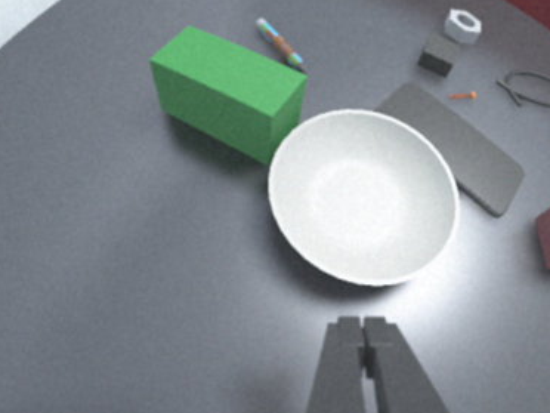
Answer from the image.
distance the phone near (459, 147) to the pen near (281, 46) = 7.3 inches.
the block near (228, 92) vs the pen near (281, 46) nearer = The block.
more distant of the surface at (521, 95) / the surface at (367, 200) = The surface at (521, 95).
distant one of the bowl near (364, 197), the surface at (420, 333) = The bowl near (364, 197).
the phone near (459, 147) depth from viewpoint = 12.4 inches.
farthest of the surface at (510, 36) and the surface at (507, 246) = The surface at (510, 36).
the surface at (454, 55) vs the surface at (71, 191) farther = The surface at (454, 55).
